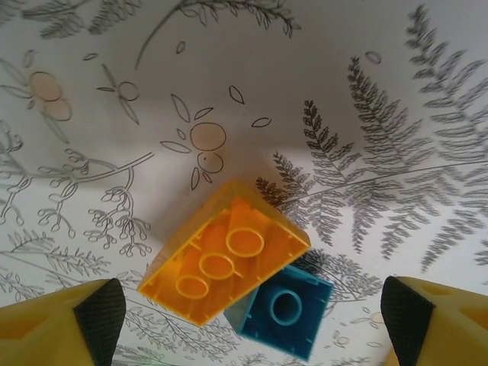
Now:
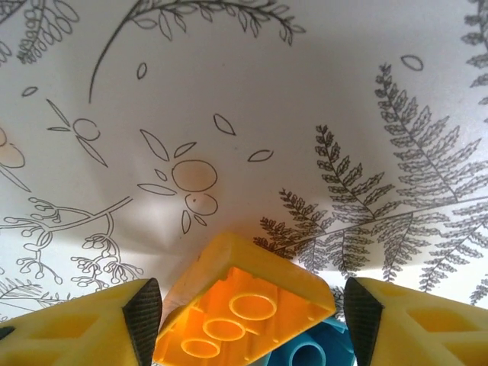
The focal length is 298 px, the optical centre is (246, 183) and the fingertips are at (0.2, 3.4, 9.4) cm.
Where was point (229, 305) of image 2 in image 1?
[226, 239]
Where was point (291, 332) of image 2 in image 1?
[272, 269]
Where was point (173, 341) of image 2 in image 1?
[169, 278]
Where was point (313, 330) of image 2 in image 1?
[292, 284]
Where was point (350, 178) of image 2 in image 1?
[328, 145]
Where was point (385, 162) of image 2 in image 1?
[354, 134]
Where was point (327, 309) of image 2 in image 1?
[304, 244]
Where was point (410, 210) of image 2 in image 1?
[373, 177]
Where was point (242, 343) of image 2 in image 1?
[228, 284]
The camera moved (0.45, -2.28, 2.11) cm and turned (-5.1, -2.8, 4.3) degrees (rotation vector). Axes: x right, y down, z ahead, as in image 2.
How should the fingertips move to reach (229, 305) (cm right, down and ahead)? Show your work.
Same point in image 1: (226, 239)
Lens distortion: small
With the camera's turn undone = (226, 239) rotated by (5.1, 2.8, -4.3) degrees = (244, 213)
Disparity in y = 213 - 305 = -92 px
Pixels from centre = 213 - 183 = 30 px
Depth = (focal length * move down - pixels from centre * move ahead) / disparity = (298 * (-2.28) - 30 * 2.11) / (-92) = (-679.44 - 63.3) / (-92) = -742.74 / (-92) = 8.1 cm
Right of the camera = (x - centre x) * depth / focal length = (229 - 246) * 8.1 / 298 = -0.5 cm
Down from the camera = (y - centre y) * depth / focal length = (305 - 183) * 8.1 / 298 = 3.3 cm
Offset = (right, down, depth) - fingertips = (-0.5, 3.3, 8.1) - (0.2, 3.4, 9.4) = (-0.7, -0.1, -1.3) cm
Between the fingers? yes
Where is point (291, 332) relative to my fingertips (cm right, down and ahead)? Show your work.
Same point in image 1: (272, 269)
Lens distortion: small
With the camera's turn undone = (272, 269) rotated by (5.1, 2.8, -4.3) degrees = (291, 239)
Disparity in y = 239 - 332 = -93 px
Pixels from centre = 239 - 183 = 56 px
Depth = (focal length * move down - pixels from centre * move ahead) / disparity = (298 * (-2.28) - 56 * 2.11) / (-93) = (-679.44 - 118.16) / (-93) = -797.6 / (-93) = 8.6 cm
Right of the camera = (x - centre x) * depth / focal length = (291 - 246) * 8.6 / 298 = 1.3 cm
Down from the camera = (y - centre y) * depth / focal length = (332 - 183) * 8.6 / 298 = 4.3 cm
Offset = (right, down, depth) - fingertips = (1.3, 4.3, 8.6) - (0.2, 3.4, 9.4) = (1.1, 0.9, -0.8) cm
Between the fingers? yes
